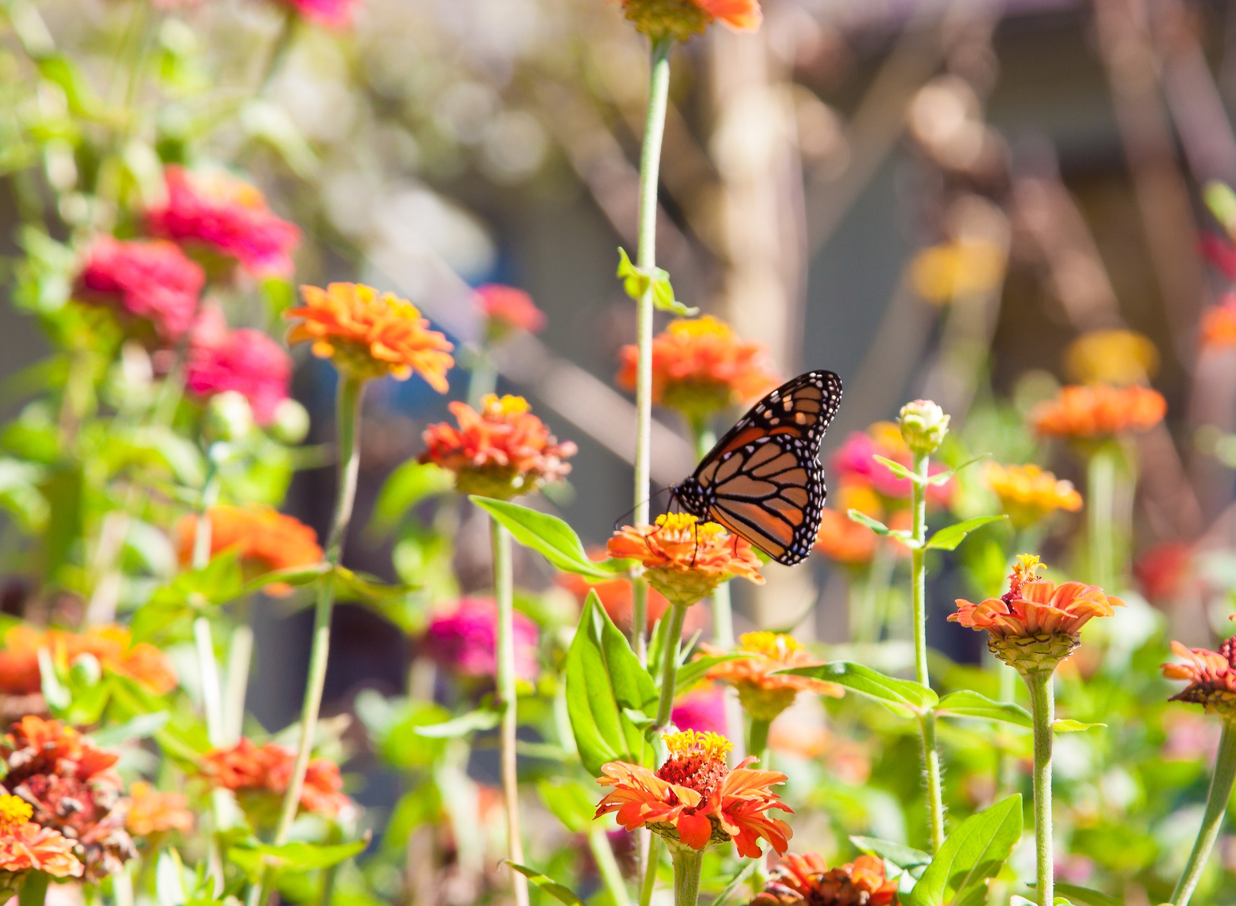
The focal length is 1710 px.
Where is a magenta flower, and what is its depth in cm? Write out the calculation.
Position in the image: (224, 220)
Opposite edges: (167, 193), (291, 252)
Span in pixels = √((291 - 167)² + (252 - 193)²) = 137 px
Actual span ≈ 5.6 cm
Distance from the camera = focal length · actual span / span in pixels = 1710 · 5.6 / 137 = 69.9 cm
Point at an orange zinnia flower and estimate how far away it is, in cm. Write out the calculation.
Position in the image: (697, 797)
Opposite edges: (601, 778), (791, 812)
Span in pixels = √((791 - 601)² + (812 - 778)²) = 193 px
Actual span ≈ 4.5 cm
Distance from the camera = focal length · actual span / span in pixels = 1710 · 4.5 / 193 = 39.9 cm
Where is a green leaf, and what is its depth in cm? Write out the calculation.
Position in the image: (606, 692)
Opposite edges: (592, 592), (616, 760)
Span in pixels = √((616 - 592)² + (760 - 592)²) = 170 px
Actual span ≈ 4.3 cm
Distance from the camera = focal length · actual span / span in pixels = 1710 · 4.3 / 170 = 43.3 cm
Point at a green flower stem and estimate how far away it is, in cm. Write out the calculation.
Position in the image: (646, 320)
Opposite edges: (640, 661), (655, 44)
Span in pixels = √((655 - 640)² + (661 - 44)²) = 617 px
Actual span ≈ 16.8 cm
Distance from the camera = focal length · actual span / span in pixels = 1710 · 16.8 / 617 = 46.6 cm
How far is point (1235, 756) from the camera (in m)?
0.421
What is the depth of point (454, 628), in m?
0.661
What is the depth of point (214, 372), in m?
0.695
